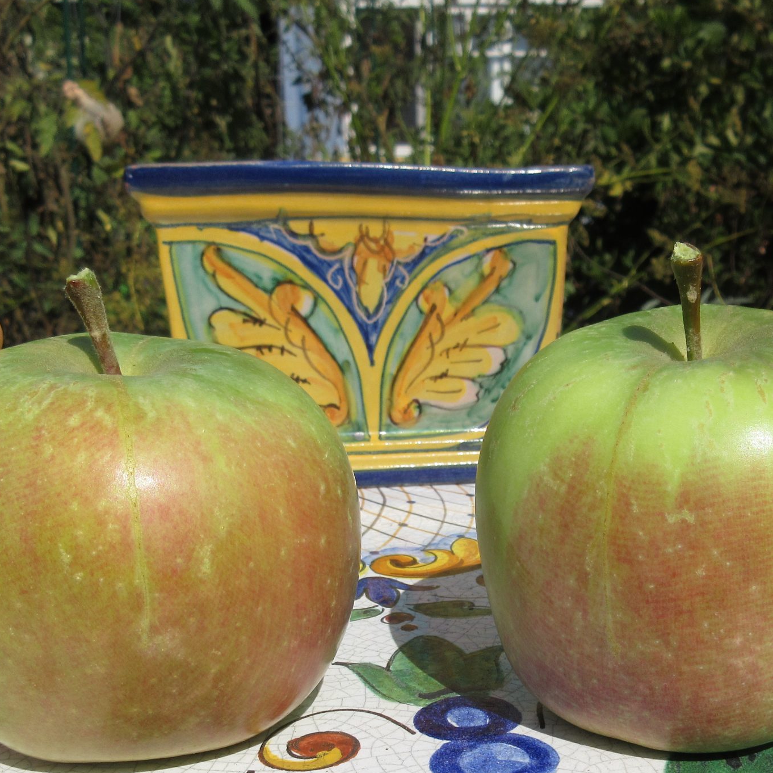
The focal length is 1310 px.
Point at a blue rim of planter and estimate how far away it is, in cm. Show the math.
Location: (359, 179)
Edge pixels: (124, 174), (590, 183)
Apparent size = √((590 − 124)² + (183 − 174)²) = 466 px
Real size ≈ 13.5 cm
Distance = focal length × real size / apparent size = 1310 × 13.5 / 466 = 38.0 cm
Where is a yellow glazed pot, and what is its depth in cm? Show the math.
Location: (371, 288)
Edge pixels: (144, 213), (554, 335)
Apparent size = √((554 − 144)² + (335 − 213)²) = 428 px
Real size ≈ 13.0 cm
Distance = focal length × real size / apparent size = 1310 × 13.0 / 428 = 39.8 cm
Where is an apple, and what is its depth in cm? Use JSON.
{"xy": [699, 523], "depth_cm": 23.8}
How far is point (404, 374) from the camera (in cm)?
41.0
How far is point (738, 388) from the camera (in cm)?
24.0
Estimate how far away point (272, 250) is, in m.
0.388
